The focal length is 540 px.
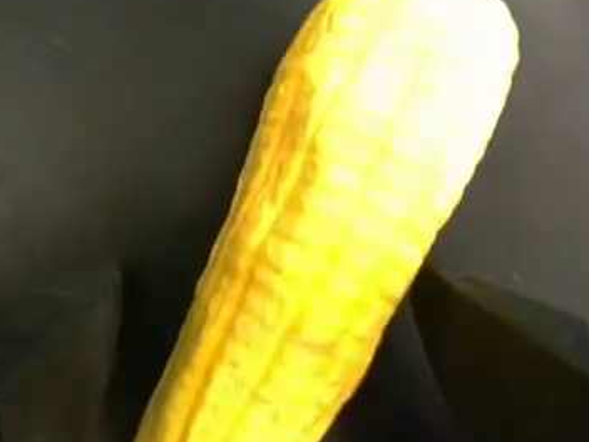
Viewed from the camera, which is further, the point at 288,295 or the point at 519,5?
the point at 519,5

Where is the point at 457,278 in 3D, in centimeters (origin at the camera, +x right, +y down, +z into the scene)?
(2.8, 1.0, 9.9)

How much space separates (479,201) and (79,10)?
4.05 inches

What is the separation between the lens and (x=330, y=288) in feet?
0.289

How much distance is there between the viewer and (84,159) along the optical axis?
11.2cm

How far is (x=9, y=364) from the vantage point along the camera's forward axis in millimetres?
63

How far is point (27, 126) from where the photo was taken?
109mm

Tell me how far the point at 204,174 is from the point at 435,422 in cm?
7.7

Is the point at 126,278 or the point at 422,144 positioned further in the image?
the point at 126,278

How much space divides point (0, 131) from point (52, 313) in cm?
5.2

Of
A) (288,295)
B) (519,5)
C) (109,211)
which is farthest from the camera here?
(519,5)

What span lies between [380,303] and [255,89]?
0.190 feet

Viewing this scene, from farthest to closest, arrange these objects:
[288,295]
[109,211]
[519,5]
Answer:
[519,5]
[109,211]
[288,295]

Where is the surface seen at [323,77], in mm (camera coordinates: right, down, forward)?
(5, -24, 92)

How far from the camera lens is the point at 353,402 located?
0.413ft

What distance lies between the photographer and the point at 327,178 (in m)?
0.088

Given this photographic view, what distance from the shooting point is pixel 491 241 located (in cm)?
13.8

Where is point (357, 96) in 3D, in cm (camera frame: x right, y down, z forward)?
(1.0, -2.1, 9.1)

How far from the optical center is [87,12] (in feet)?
0.372

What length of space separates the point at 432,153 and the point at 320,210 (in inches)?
0.84

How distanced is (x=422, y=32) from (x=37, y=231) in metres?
0.084

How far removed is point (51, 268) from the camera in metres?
0.109

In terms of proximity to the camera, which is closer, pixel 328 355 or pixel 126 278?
pixel 328 355
